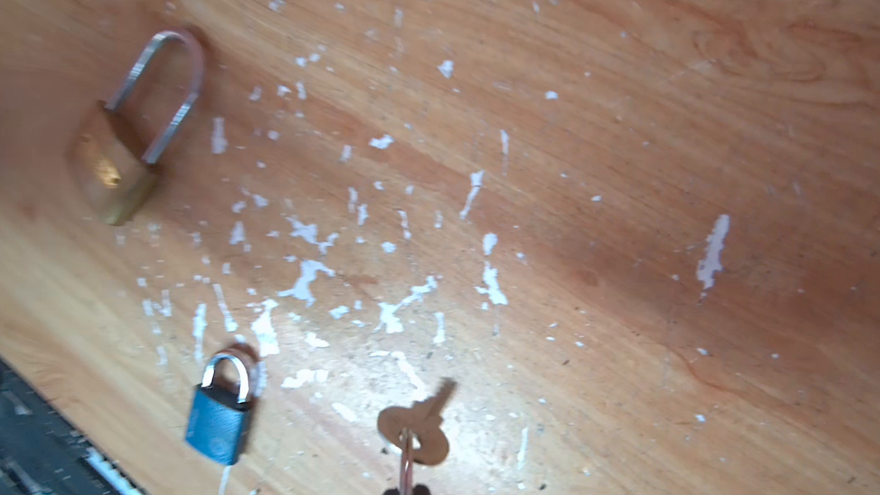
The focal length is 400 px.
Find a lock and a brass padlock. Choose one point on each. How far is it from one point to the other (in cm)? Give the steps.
Lock: pixel (220, 406), depth ≈ 23.2 cm
Brass padlock: pixel (114, 173), depth ≈ 24.0 cm
Difference across the image ≈ 14.7 cm
Depth difference = 24.0 - 23.2 = 0.8 cm
Total distance = √(difference across the image² + depth difference²) = √(14.7² + 0.8²) = 14.7 cm
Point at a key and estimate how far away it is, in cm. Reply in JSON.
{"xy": [421, 419], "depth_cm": 20.9}
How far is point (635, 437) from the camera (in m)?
0.179
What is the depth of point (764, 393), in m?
0.163
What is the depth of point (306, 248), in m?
0.222
